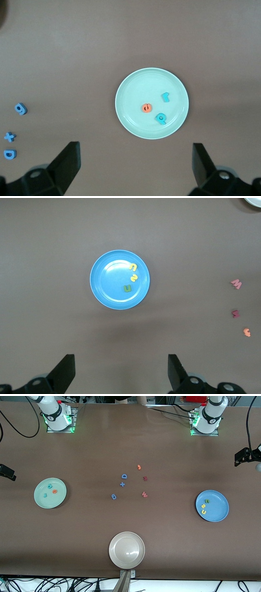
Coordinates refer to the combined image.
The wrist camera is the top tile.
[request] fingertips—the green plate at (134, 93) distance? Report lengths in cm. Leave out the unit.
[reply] 37.8
